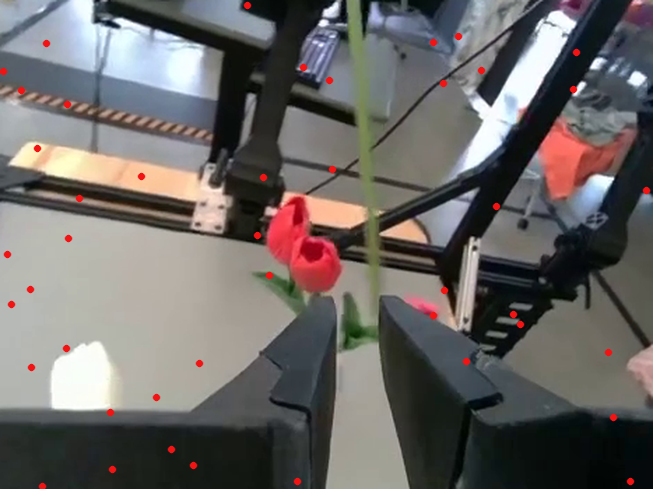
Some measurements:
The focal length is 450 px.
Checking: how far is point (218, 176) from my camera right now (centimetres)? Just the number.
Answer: 79.3
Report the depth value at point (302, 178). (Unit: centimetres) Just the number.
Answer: 241.3
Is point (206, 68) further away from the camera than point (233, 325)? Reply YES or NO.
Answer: YES
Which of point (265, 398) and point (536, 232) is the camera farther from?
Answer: point (536, 232)
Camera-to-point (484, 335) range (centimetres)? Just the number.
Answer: 90.2
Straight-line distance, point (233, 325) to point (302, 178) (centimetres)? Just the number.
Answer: 187.2
